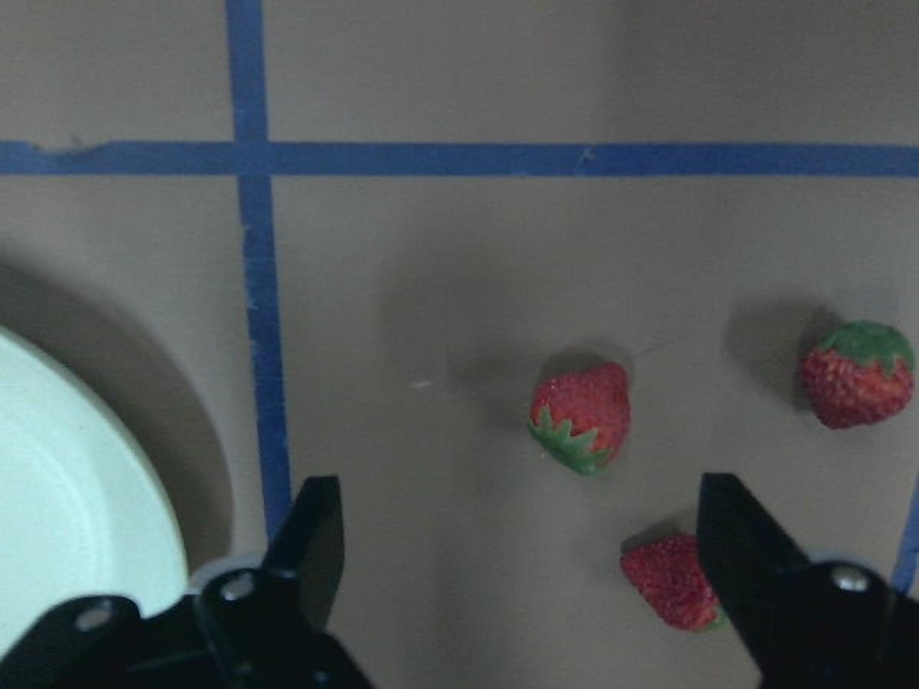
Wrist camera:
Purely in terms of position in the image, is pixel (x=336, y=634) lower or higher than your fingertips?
Lower.

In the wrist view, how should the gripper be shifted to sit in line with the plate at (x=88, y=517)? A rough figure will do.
Left by 6in, down by 1in.

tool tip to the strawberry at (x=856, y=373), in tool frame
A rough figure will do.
Right by 4in, up by 1in, forward by 2in.

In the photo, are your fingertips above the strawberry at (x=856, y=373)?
No.

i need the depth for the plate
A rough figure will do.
Approx. 9in.

